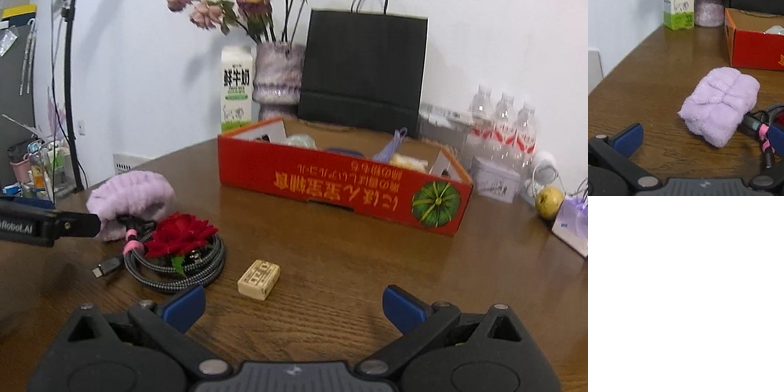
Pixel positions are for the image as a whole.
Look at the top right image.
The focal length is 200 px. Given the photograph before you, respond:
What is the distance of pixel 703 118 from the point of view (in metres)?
0.180

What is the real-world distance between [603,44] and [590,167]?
872 mm

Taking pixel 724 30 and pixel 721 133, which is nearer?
pixel 721 133

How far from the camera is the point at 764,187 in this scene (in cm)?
5.8

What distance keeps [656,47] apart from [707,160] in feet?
1.052

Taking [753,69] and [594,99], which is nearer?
[594,99]

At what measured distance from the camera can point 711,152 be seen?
193mm

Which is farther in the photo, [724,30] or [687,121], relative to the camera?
[724,30]

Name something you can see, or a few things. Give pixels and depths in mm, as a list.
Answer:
- brown desk (660, 69): 344 mm
- folded towel (720, 105): 181 mm

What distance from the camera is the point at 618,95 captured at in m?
0.277

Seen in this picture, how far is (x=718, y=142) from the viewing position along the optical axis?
6.92 inches

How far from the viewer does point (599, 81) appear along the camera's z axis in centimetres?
93.4

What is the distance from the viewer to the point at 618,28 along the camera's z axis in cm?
76.6

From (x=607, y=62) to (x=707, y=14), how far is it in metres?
0.548

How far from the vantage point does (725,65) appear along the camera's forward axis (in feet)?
1.164

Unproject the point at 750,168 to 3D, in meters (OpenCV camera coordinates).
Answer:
(0.060, 0.069, 0.173)

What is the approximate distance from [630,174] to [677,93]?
215 mm

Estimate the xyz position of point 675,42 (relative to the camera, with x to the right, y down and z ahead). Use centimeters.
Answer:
(-2.6, -13.4, 46.2)
